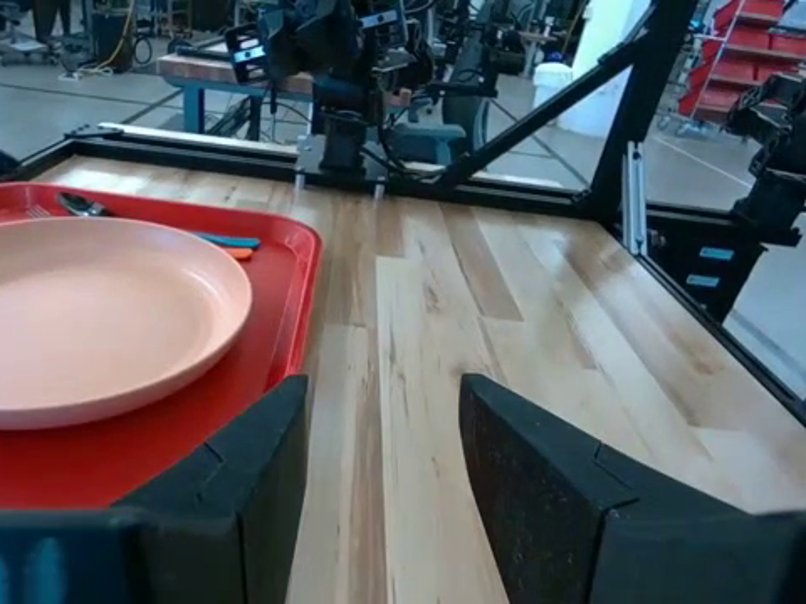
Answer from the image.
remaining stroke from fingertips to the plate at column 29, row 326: 257 millimeters
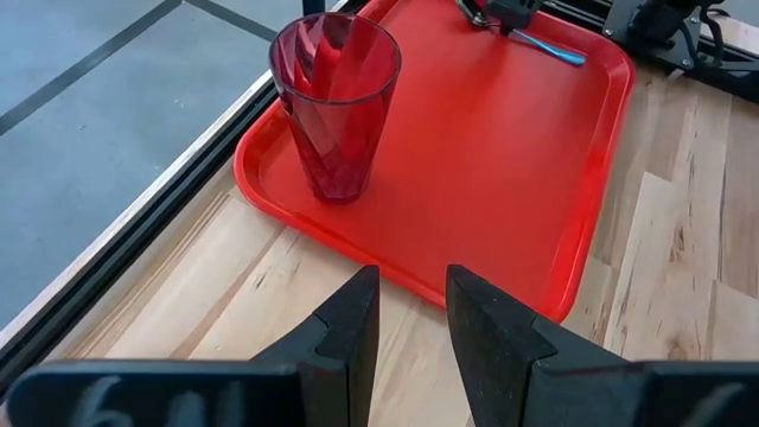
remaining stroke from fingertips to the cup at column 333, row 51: 229 millimeters
